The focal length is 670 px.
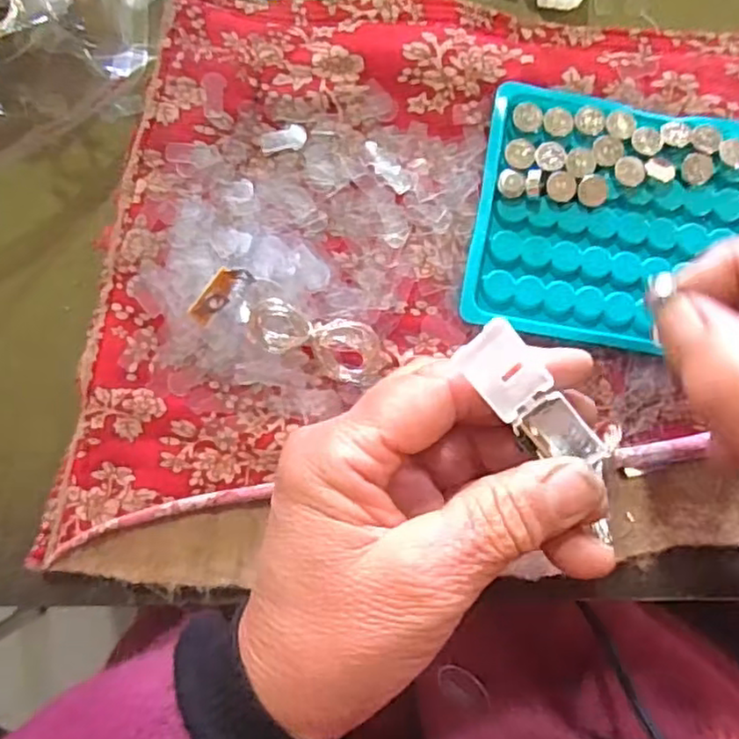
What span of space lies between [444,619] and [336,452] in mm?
54

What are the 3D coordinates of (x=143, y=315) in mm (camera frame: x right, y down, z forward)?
(-88, -21, 256)

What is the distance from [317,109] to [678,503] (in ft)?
0.677

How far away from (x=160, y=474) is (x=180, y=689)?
0.081 metres

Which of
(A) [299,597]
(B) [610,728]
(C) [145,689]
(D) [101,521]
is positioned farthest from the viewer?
(B) [610,728]

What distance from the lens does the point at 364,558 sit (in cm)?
18.6

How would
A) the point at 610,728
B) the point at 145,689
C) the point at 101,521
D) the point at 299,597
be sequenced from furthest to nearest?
the point at 610,728 → the point at 101,521 → the point at 145,689 → the point at 299,597

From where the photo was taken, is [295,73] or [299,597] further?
[295,73]

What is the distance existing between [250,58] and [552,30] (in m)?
0.121

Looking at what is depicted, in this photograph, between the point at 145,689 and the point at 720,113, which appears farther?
the point at 720,113

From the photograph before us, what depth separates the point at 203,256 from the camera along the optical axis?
0.255m

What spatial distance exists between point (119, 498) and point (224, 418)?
0.050 metres

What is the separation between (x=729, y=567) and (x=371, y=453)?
0.540ft

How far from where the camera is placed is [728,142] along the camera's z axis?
0.261 meters

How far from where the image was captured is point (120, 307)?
0.839ft

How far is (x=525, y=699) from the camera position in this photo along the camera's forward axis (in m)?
0.330

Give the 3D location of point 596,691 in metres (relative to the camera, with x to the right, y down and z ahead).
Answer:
(0.109, 0.156, 0.332)

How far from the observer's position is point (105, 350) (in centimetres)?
25.3

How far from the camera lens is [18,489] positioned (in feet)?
0.849

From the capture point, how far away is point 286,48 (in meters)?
0.266

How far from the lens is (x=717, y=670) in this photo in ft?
1.172

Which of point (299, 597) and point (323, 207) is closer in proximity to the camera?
point (299, 597)

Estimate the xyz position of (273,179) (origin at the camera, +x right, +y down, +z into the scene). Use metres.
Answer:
(-0.038, -0.074, 0.262)
